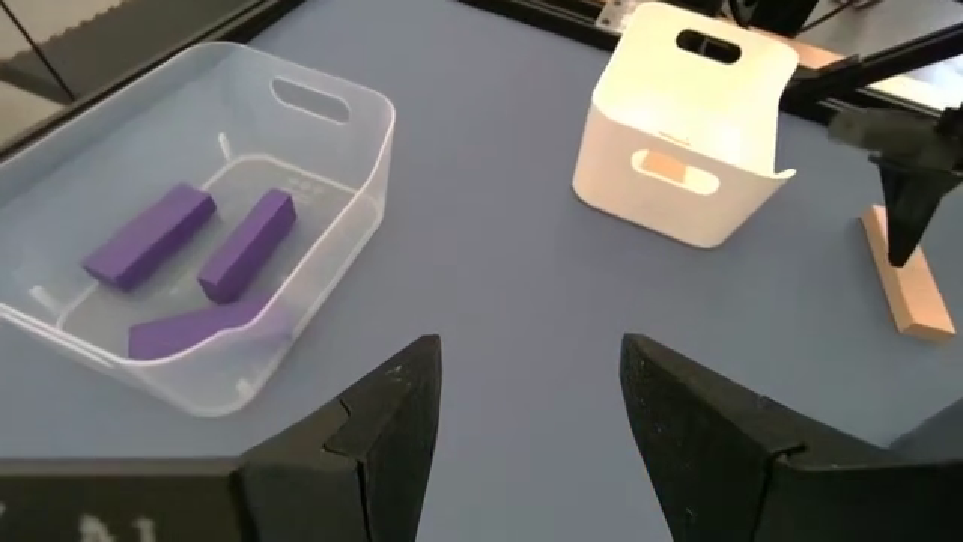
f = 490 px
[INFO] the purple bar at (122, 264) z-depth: 26.9 cm
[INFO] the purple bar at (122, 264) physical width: 3.0 cm
